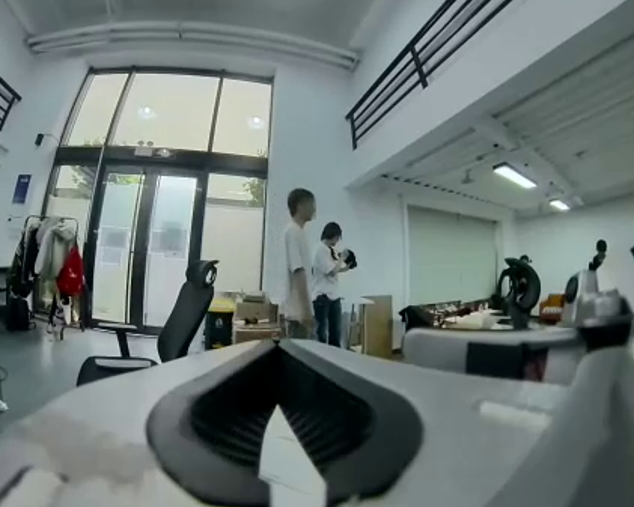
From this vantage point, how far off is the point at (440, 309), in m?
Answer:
about 3.682 m
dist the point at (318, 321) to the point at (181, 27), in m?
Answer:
about 4.276 m
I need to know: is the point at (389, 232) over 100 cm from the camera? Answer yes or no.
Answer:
yes
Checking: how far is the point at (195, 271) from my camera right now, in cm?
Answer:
about 117.2 cm
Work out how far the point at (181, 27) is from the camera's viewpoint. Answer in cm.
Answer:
about 190.8 cm
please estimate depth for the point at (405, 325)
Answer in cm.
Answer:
about 323.1 cm
